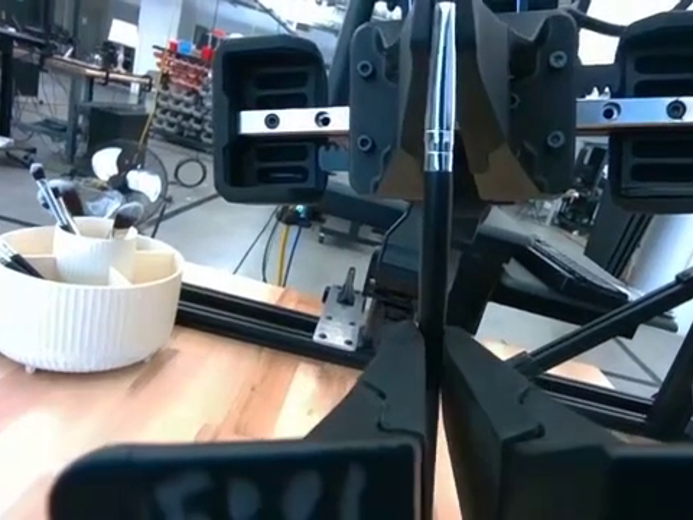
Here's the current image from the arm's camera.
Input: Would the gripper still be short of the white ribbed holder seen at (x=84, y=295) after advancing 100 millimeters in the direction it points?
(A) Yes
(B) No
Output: (A)
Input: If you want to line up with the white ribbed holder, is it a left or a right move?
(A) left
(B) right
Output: (A)
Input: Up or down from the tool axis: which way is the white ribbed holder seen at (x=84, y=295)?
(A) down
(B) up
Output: (A)
